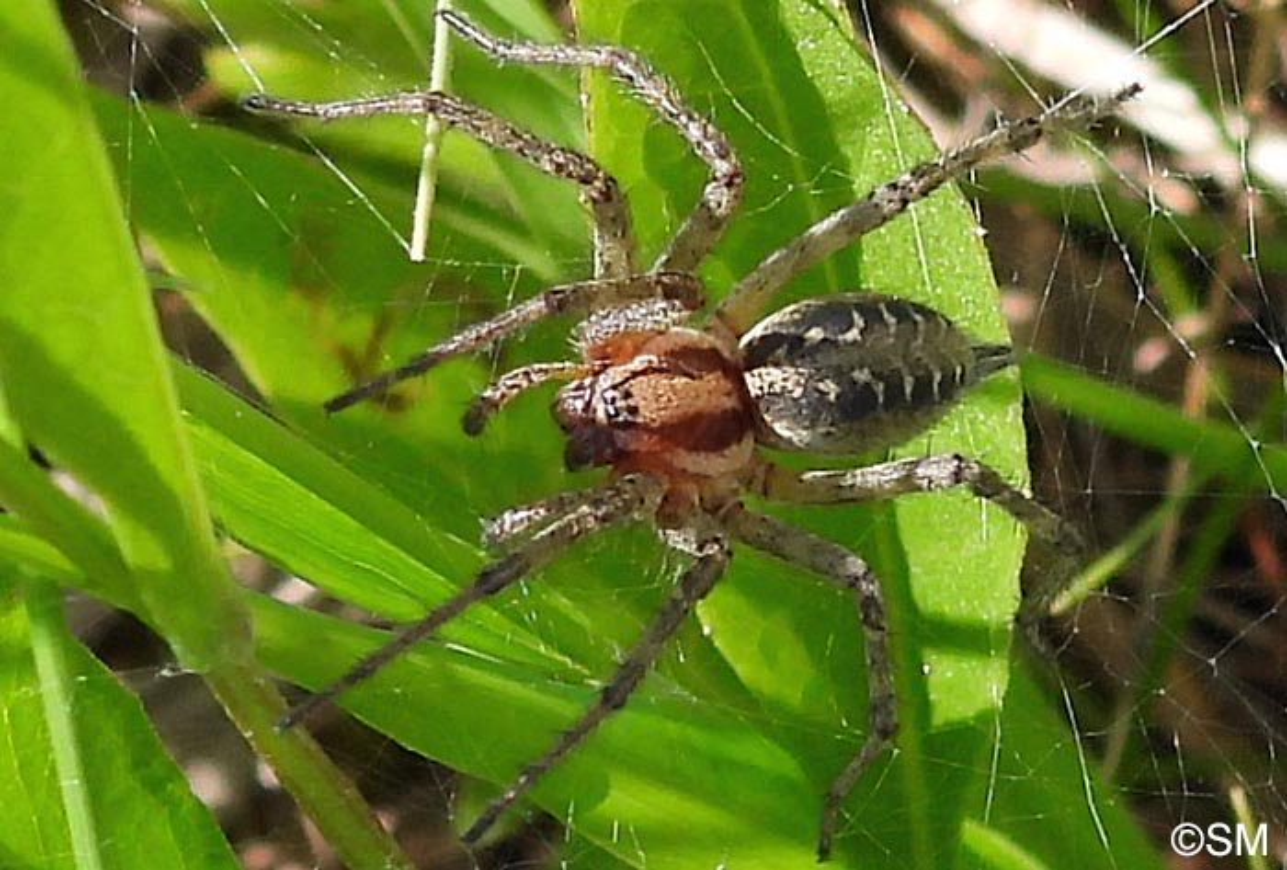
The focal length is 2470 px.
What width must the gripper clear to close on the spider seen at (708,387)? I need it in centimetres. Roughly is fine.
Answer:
About 3 centimetres
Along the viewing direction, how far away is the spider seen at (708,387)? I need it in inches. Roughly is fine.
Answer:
About 4 inches
